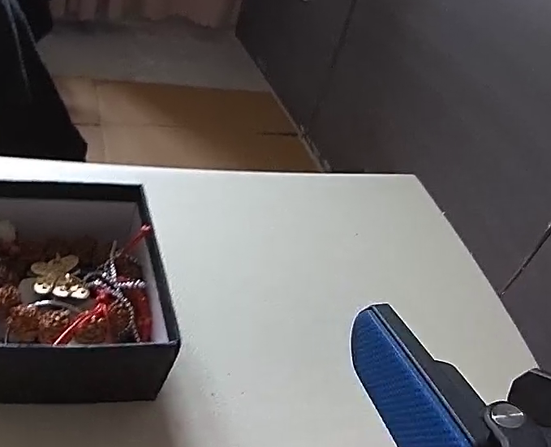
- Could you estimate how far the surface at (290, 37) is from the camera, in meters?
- 1.439 m.
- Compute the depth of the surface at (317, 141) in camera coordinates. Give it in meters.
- 1.334 m.
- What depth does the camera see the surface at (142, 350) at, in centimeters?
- 21.6 cm.
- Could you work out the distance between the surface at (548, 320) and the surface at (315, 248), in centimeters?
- 53.7 cm.
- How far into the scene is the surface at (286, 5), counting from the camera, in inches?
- 56.8 in.
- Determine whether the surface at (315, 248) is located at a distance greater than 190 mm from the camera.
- Yes.
